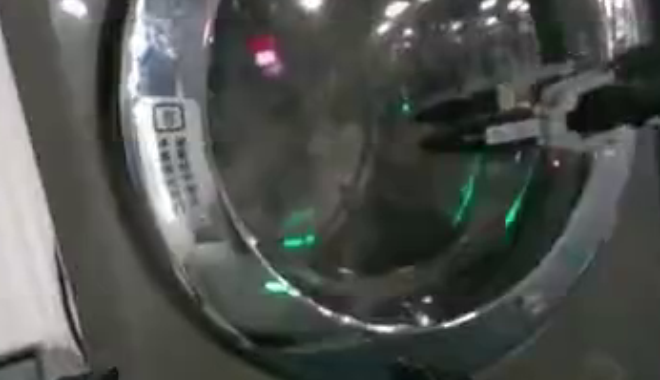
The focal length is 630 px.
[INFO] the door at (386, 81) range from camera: 67 cm
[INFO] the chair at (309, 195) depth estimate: Chair not found
